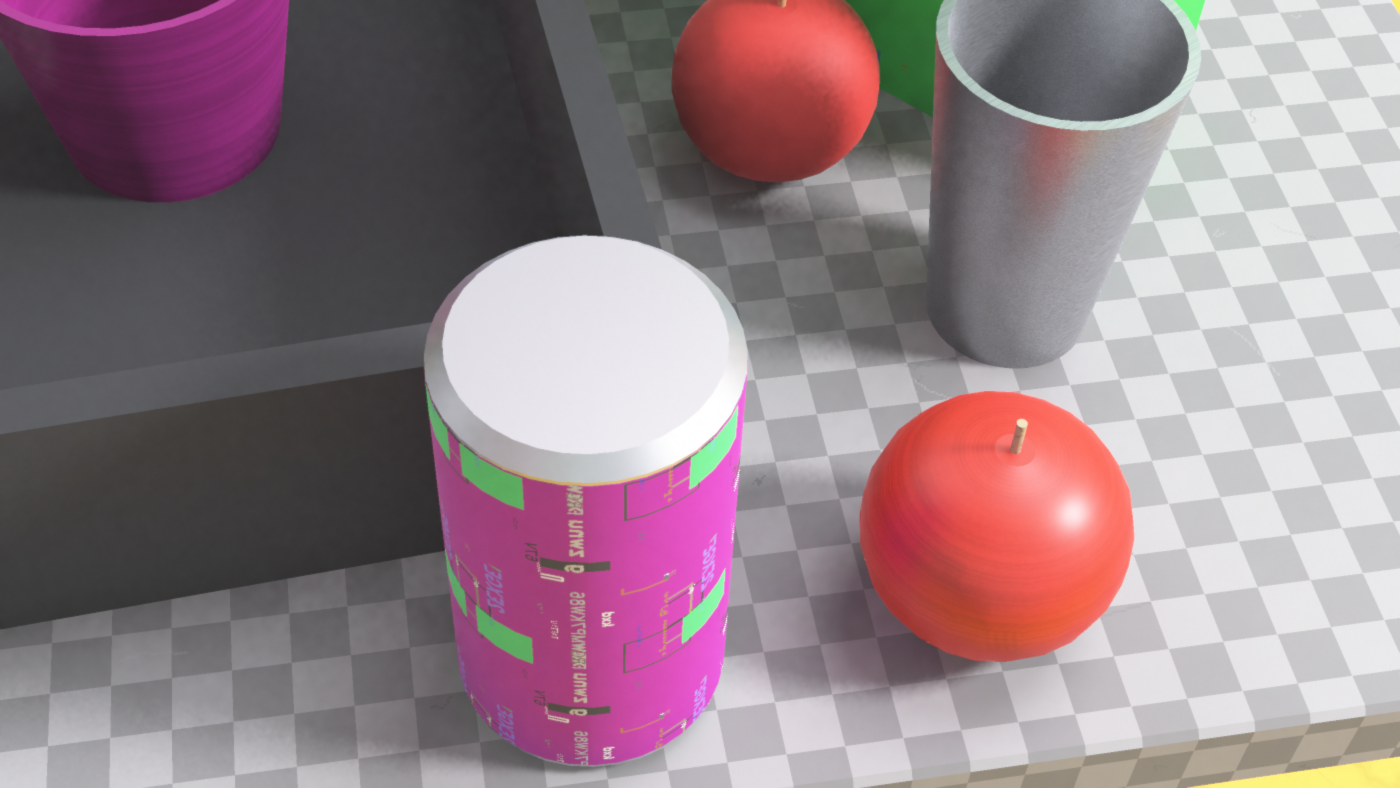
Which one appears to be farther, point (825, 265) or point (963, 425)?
point (825, 265)

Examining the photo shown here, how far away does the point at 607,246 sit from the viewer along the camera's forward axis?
41.5 cm

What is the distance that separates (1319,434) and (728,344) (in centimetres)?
22.3

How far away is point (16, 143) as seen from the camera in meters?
0.60

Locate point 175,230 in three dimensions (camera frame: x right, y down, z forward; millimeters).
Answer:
(-154, -48, 576)

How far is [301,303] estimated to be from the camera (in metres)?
0.56

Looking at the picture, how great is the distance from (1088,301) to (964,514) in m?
0.11

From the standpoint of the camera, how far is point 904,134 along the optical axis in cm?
61.6

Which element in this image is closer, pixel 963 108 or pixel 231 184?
pixel 963 108

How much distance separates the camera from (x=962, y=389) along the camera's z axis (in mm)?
552

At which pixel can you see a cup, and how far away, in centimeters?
(1041, 177), 48.8 centimeters

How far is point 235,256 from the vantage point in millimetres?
570

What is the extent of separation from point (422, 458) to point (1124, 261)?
0.23m

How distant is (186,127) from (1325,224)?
1.111 ft

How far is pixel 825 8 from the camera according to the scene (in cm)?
56.8

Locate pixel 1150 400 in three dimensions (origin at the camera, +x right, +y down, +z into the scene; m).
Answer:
(0.126, 0.002, 0.552)

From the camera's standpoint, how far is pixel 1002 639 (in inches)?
18.25
